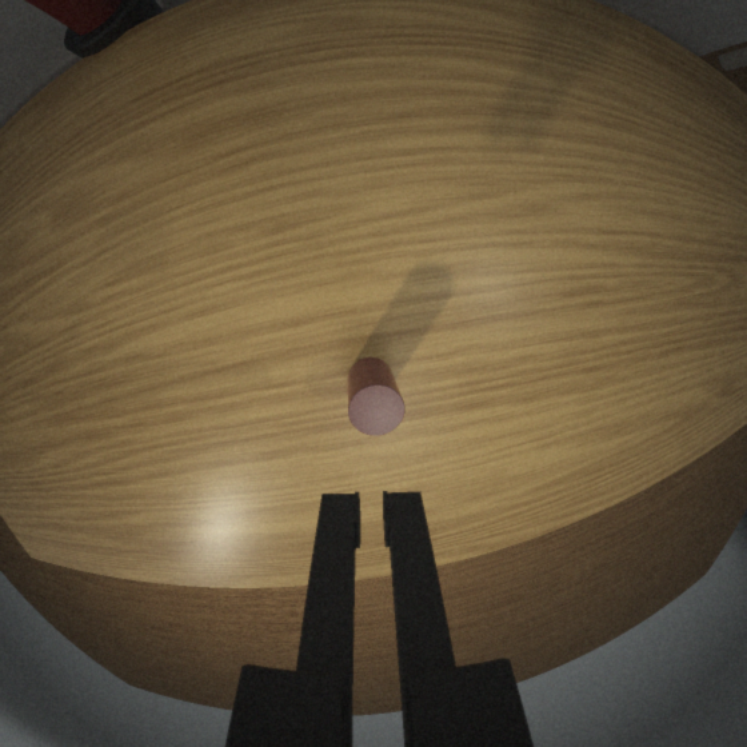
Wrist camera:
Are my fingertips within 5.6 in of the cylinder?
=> yes
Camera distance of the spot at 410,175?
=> 7.6 in
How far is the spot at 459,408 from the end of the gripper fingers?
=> 6.2 in
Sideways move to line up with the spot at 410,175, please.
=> right: 1.1 in
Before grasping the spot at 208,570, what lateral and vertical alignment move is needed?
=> left: 7.3 in, down: 9.2 in
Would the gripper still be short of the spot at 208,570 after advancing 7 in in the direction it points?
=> no
